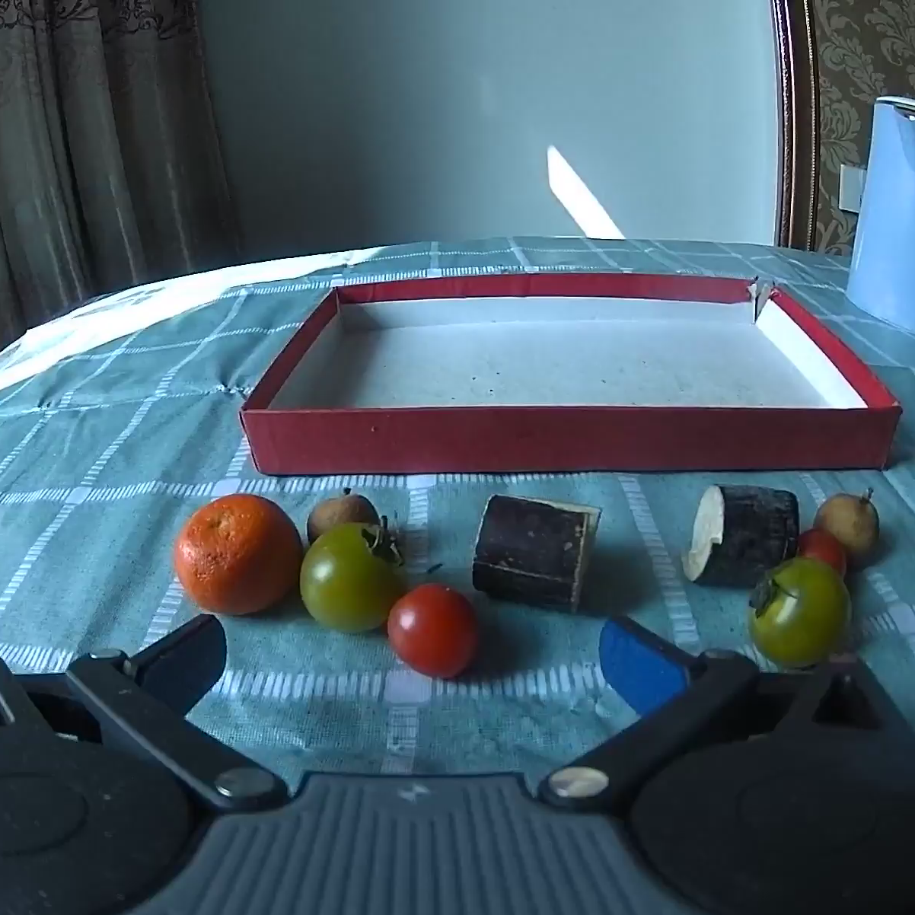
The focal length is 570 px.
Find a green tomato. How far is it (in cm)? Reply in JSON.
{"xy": [799, 613], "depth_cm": 13.2}
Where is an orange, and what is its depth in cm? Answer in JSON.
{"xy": [237, 547], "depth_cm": 17.4}
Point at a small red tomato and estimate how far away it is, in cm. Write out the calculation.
Location: (431, 623)
Edge pixels: (392, 609), (475, 650)
Size in pixels = √((475 - 392)² + (650 - 609)²) = 93 px
Actual size ≈ 2.6 cm
Distance = focal length × actual size / size in pixels = 570 × 2.6 / 93 = 15.9 cm
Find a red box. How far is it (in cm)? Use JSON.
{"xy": [626, 372], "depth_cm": 30.7}
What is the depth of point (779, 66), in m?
0.63
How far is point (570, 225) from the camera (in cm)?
103.0
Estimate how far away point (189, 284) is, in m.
0.59
